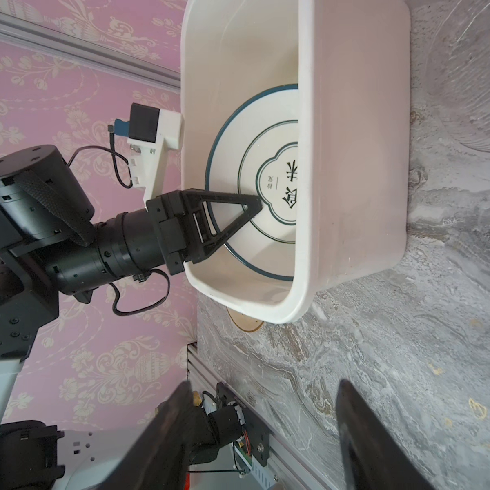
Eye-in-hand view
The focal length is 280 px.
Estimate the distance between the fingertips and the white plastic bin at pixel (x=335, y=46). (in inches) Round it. From the fingertips, the distance to the white plastic bin at pixel (x=335, y=46) comes to 8 inches.
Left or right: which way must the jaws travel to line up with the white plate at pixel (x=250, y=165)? To reach the white plate at pixel (x=250, y=165), the hand has to go left.
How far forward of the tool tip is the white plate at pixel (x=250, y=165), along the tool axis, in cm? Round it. Along the tool axis, the white plate at pixel (x=250, y=165) sits beyond the tool tip by 28 centimetres.
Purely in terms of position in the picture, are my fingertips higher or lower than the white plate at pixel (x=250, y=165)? The fingertips are lower in the picture.
